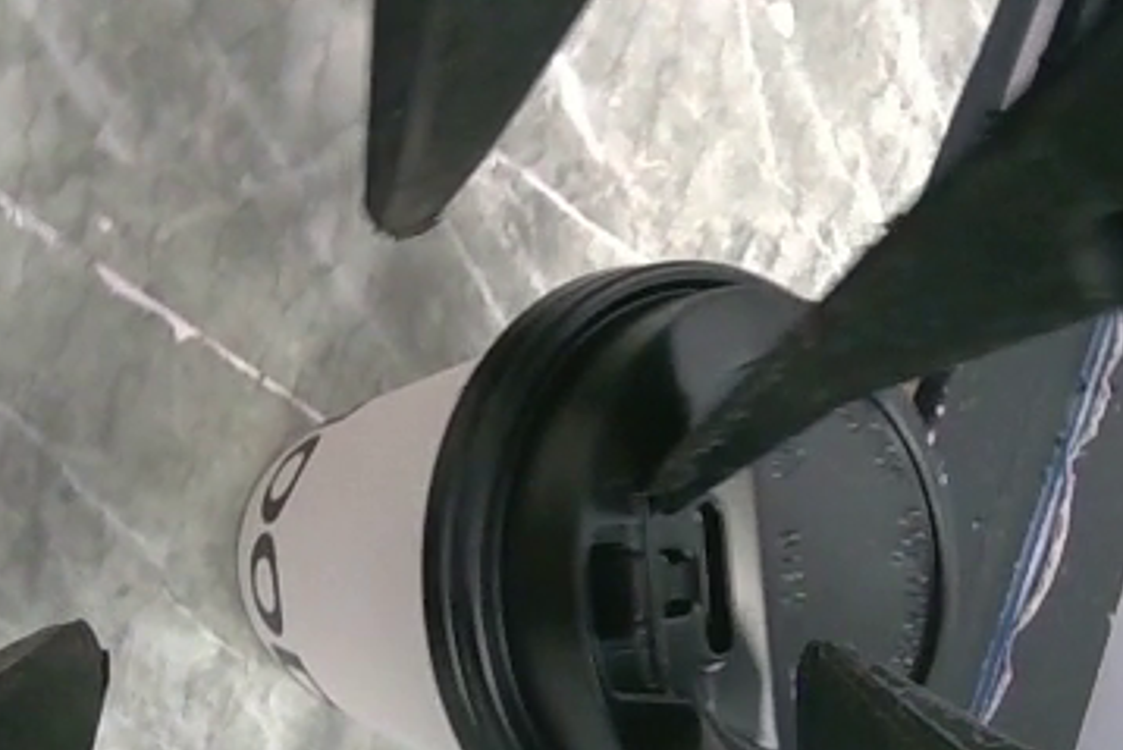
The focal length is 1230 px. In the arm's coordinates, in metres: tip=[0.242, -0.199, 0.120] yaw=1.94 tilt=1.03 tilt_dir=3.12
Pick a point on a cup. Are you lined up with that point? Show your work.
Cup: at (365, 582)
Going straight down, the gripper lands at: (419, 661)
Offset right in the image ≈ 0.007 m, ignoring height (the point only appears left of the landing spot because of the viewpoint)
Offset up in the image ≈ 0.009 m
Image right, in the arm's axes = (cos(yaw), sin(yaw)) = (cos(1.94), sin(1.94)) = (-0.361, 0.933)
Image up, in the arm's axes = (-sin(yaw), cos(yaw)) = (-0.933, -0.361)
Move = offset right × image right + offset up × image up = 0.007 × (-0.361, 0.933) + 0.009 × (-0.933, -0.361) = (-0.011, 0.003) m
Target = tip + move = (0.242, -0.199) + (-0.011, 0.003) = (0.231, -0.196) m
Length of the move = √((-0.011)² + 0.003²) = 0.011 m
Lined up (within 0.02 m)? 0.011 < 0.02, so yes
